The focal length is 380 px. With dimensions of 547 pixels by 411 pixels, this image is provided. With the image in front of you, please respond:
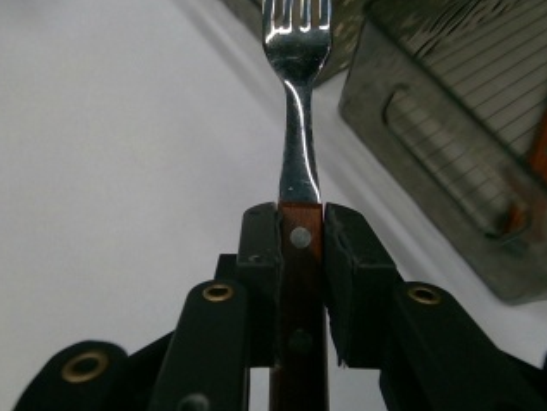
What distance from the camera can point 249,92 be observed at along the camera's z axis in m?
0.247

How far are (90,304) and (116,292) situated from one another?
0.014m

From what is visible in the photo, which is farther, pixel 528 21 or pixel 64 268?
pixel 528 21

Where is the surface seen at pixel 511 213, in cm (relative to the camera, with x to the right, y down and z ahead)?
(9.9, 0.3, 15.8)

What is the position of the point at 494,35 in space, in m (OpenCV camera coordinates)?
(0.154, -0.119, 0.265)

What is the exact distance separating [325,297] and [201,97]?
0.627 feet

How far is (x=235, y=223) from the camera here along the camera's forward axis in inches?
8.35

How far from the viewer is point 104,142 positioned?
23.3 centimetres

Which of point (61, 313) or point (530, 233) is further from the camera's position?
point (61, 313)

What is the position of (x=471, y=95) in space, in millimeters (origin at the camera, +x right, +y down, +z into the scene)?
(128, -71, 245)

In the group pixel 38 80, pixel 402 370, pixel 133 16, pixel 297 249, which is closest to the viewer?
pixel 402 370

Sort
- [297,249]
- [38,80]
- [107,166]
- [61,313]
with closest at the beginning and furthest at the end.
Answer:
1. [297,249]
2. [61,313]
3. [107,166]
4. [38,80]

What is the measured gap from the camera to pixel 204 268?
0.202 metres

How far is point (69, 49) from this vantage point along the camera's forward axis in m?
0.263

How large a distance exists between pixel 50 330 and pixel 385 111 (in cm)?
20.6

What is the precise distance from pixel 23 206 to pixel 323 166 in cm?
18.0

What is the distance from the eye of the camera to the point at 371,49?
17.9cm

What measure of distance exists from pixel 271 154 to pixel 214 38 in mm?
103

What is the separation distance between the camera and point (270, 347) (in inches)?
2.92

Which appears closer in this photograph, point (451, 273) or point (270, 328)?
point (270, 328)

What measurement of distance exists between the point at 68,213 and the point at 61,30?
5.90 inches

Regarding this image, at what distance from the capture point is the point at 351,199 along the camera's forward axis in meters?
0.218

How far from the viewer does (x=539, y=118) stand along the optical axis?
239 mm
